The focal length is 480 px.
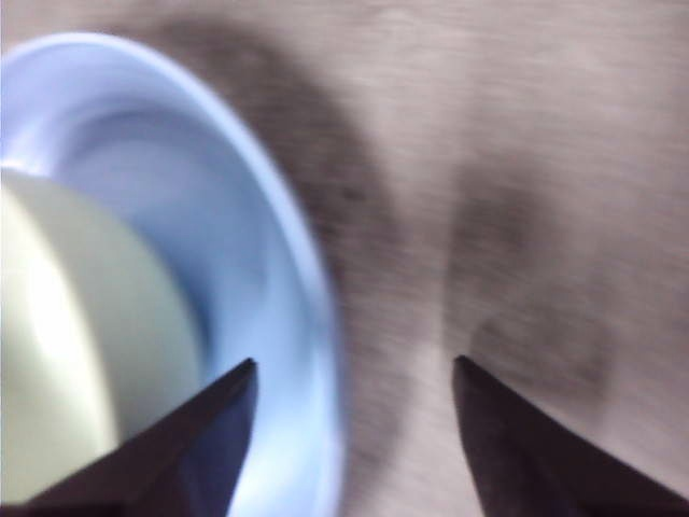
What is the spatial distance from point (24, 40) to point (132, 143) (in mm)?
83

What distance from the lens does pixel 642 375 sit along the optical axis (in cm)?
11.2

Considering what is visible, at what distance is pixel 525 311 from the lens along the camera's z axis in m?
0.123

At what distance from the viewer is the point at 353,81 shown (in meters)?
0.139

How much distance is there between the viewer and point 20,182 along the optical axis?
0.406 feet

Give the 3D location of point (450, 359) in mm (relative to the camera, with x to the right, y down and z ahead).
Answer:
(27, 28, 133)

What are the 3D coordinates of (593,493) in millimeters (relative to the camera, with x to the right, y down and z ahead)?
(33, 33, 67)

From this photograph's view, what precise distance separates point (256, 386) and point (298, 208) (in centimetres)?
5.6

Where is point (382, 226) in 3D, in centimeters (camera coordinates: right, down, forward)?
(0.8, -0.9, 13.9)

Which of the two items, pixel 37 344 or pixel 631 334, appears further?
pixel 37 344

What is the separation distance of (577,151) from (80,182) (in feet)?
0.583

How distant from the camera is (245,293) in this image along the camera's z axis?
15.9 cm

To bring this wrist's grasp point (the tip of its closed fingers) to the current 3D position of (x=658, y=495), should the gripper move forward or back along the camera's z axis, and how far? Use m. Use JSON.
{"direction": "back", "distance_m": 0.057}

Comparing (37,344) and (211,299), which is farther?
(211,299)

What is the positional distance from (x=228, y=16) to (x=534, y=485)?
6.10 inches

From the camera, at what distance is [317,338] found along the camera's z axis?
0.443ft

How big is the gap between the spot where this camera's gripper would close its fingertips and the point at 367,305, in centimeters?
2.5

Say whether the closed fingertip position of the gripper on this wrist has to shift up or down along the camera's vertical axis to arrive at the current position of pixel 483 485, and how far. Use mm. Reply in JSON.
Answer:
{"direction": "down", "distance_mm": 17}

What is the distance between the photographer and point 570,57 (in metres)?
0.114

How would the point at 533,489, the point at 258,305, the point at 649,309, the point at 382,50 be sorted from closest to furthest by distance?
the point at 533,489 < the point at 649,309 < the point at 382,50 < the point at 258,305

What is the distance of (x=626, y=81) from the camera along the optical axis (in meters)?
0.109

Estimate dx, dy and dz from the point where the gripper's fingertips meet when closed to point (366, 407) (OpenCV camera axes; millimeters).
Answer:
(3, 16, 23)

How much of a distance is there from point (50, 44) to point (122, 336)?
102 millimetres

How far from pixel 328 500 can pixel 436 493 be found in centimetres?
3.1

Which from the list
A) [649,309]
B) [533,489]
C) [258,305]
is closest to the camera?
[533,489]

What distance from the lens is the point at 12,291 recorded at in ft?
0.433

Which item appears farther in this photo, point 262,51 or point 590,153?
point 262,51
